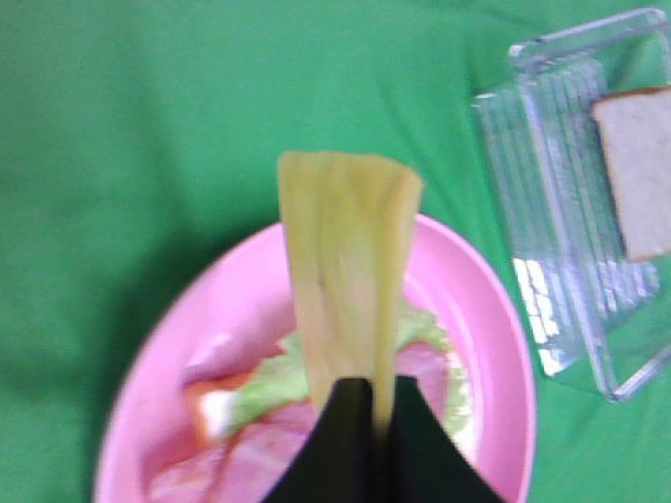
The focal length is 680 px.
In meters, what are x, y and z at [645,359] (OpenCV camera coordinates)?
(0.178, 0.062, 0.385)

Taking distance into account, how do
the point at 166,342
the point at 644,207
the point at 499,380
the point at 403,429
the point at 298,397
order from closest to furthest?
the point at 403,429 < the point at 166,342 < the point at 298,397 < the point at 499,380 < the point at 644,207

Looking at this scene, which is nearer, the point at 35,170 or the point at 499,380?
the point at 35,170

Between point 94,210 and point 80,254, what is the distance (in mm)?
17

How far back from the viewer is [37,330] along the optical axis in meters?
0.246

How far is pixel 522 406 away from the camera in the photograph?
1.124ft

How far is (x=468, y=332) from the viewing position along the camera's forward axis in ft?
1.122

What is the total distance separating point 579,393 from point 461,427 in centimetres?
12.8

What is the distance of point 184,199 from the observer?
27.7 cm

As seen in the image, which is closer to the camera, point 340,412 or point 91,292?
point 340,412

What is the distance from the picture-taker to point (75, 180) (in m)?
0.256

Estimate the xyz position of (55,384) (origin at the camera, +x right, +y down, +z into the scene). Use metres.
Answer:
(-0.098, 0.047, 0.248)

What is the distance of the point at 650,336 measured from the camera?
410mm

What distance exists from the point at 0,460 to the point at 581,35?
0.329 meters

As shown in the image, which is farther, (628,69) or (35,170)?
(628,69)

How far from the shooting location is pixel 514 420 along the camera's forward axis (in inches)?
13.53

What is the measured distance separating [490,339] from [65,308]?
19.9 cm

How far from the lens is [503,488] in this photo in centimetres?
34.0

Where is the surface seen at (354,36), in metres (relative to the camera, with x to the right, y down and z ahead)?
(0.009, -0.104, 0.329)

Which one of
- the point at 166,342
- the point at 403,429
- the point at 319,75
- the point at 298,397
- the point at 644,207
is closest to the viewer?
the point at 403,429

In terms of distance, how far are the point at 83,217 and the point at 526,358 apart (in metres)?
0.216

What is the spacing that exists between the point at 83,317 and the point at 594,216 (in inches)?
12.27

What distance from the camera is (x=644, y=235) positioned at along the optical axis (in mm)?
424
